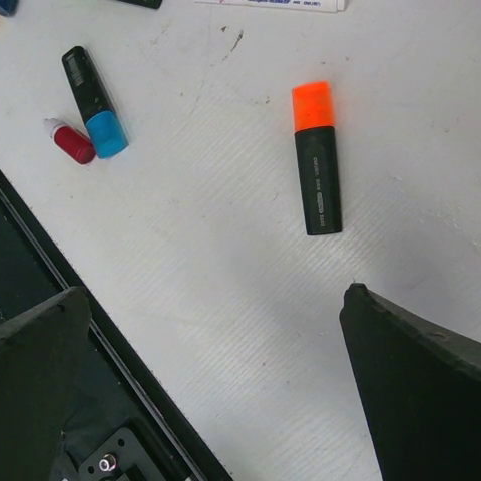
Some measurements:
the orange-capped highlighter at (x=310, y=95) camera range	12 inches
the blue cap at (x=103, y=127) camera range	14 inches
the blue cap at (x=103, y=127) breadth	1 inch
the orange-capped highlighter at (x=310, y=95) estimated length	4 inches
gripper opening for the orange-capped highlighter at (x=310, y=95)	1 inch
